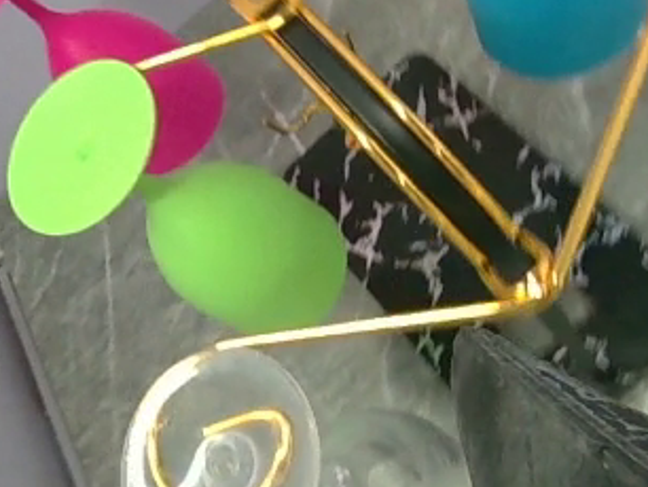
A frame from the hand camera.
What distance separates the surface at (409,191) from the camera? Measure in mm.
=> Close to 275 millimeters.
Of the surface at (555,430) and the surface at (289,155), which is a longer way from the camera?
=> The surface at (289,155) is more distant.
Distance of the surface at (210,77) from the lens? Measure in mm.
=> Its depth is about 508 millimeters.
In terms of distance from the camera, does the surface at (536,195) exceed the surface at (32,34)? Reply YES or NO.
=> NO
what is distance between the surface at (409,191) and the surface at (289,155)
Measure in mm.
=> 368 millimeters or so.
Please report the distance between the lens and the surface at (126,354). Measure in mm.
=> Roughly 638 millimeters from the viewpoint.
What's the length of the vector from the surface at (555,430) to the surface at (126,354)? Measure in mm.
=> It's about 566 millimeters.
